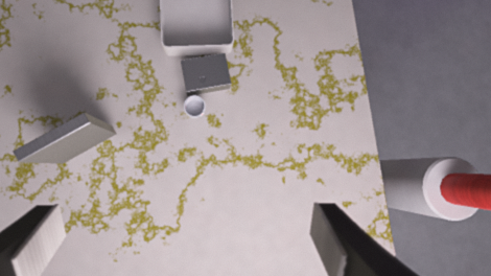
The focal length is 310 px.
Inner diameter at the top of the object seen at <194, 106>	2.7 centimetres
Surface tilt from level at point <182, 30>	0°
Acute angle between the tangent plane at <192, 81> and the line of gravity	90°
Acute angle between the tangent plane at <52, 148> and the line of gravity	1°
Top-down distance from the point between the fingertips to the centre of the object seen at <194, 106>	10.7 centimetres
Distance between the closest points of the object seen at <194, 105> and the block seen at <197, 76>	0.5 centimetres
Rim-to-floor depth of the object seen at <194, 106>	1.4 centimetres
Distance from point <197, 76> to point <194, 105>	4.2 centimetres
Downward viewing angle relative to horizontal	80°
